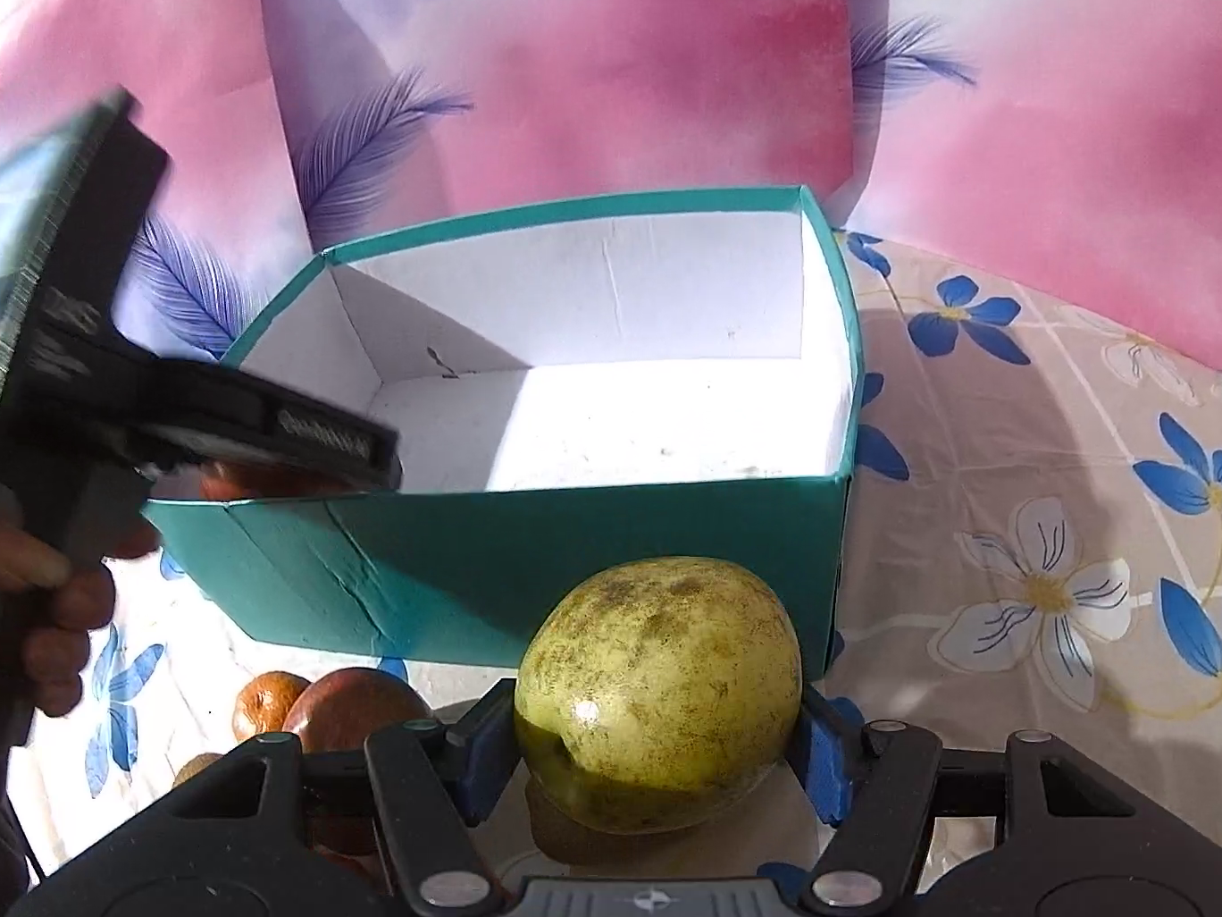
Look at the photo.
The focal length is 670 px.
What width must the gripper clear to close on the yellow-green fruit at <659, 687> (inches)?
2.0 inches
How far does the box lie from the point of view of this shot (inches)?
14.9 inches
